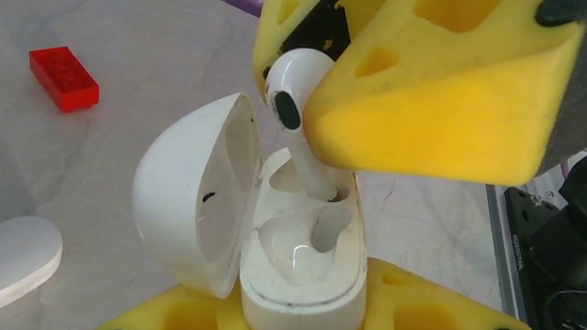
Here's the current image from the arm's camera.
The photo shows the red brick at pixel (64, 78), relative to the white charging case at pixel (303, 297), on the left.
The vertical direction in the picture that takes the white charging case at pixel (303, 297) to the red brick at pixel (64, 78) is up.
Pushing the white charging case at pixel (303, 297) to the red brick at pixel (64, 78) moves it, in depth from the camera, farther
